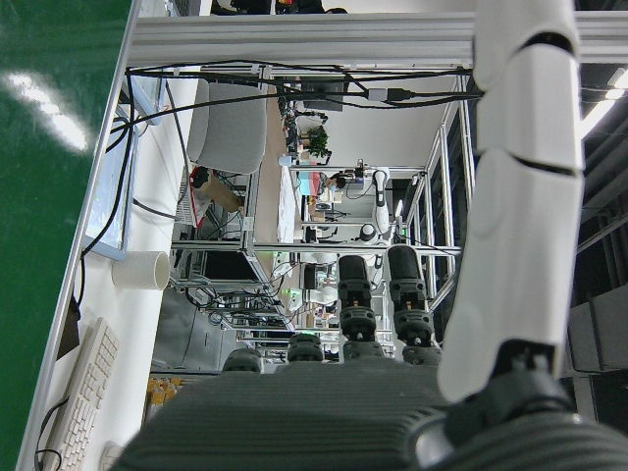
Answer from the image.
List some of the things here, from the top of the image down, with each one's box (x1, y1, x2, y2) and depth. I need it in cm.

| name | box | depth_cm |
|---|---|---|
| computer monitor | [122, 76, 166, 126] | 92.3 |
| gray chair | [187, 79, 267, 174] | 191.2 |
| white paper roll | [112, 251, 170, 290] | 96.3 |
| white keyboard | [44, 318, 119, 471] | 77.7 |

